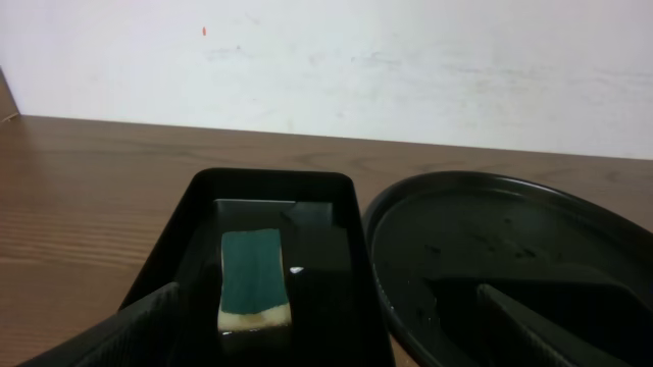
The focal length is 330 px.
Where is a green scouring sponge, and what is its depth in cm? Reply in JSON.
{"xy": [255, 306], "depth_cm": 25.3}
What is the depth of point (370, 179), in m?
0.486
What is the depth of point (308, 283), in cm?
31.1
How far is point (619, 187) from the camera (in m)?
0.531
